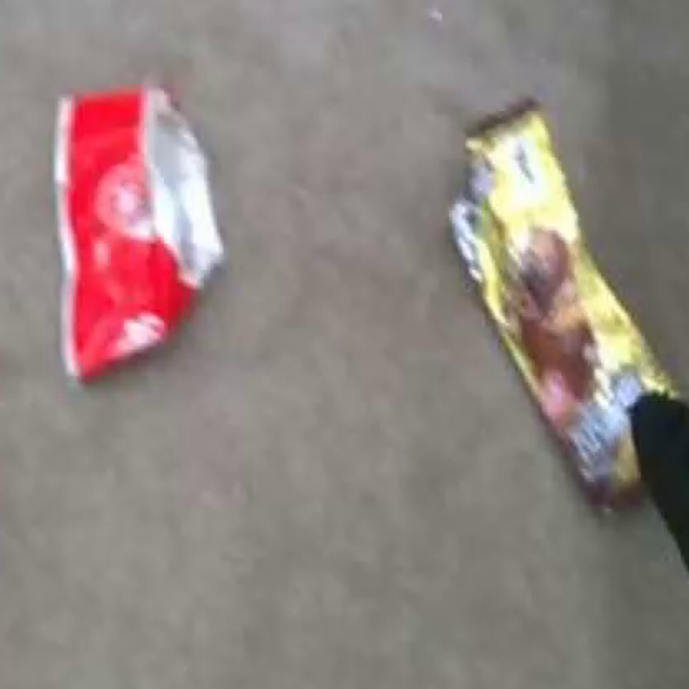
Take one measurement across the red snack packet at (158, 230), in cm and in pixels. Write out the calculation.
Physical size ~ 9.8 cm
Opposite edges: (59, 236), (218, 228)
Size in the image = sqrt((218 - 59)**2 + (236 - 228)**2) = 159 px
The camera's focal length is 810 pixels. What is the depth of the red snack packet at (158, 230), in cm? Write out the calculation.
Depth = focal length * physical size / size in the image = 810 * 9.8 / 159 = 49.9 cm
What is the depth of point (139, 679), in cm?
40.8
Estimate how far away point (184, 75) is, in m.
0.58
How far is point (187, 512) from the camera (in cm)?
44.5
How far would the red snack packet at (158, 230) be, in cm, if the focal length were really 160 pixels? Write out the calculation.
Depth = focal length * physical size / size in the image = 160 * 9.8 / 159 = 9.9 cm
